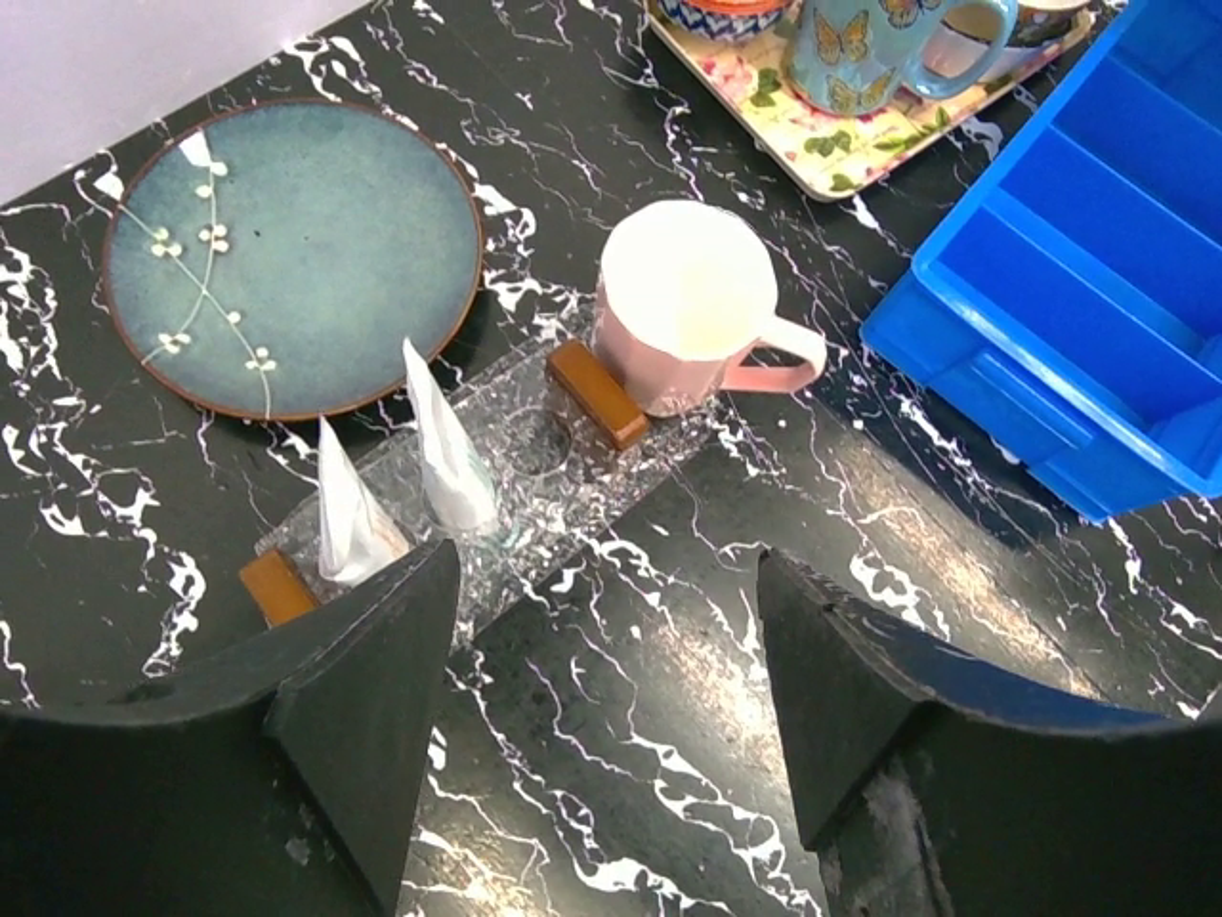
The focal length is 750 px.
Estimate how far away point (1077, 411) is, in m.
0.39
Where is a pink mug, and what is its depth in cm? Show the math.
Location: (684, 277)
Opposite edges: (609, 370), (772, 266)
Apparent size = sqrt((772 - 609)^2 + (370 - 266)^2) = 193 px
Actual size: about 9.2 cm
Depth = focal length * actual size / apparent size = 750 * 9.2 / 193 = 35.8 cm
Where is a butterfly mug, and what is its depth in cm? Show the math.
Location: (854, 48)
Opposite edges: (787, 58), (997, 58)
Apparent size = 997 - 787 = 210 px
Actual size: about 13.2 cm
Depth = focal length * actual size / apparent size = 750 * 13.2 / 210 = 47.1 cm
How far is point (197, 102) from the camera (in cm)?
48.3
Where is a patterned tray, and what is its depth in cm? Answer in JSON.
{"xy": [829, 153], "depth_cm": 51.7}
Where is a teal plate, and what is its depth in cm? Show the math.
Location: (298, 237)
Opposite edges: (104, 260), (480, 260)
Apparent size = 480 - 104 = 376 px
Actual size: about 21.0 cm
Depth = focal length * actual size / apparent size = 750 * 21.0 / 376 = 41.9 cm
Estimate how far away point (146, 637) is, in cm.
38.6
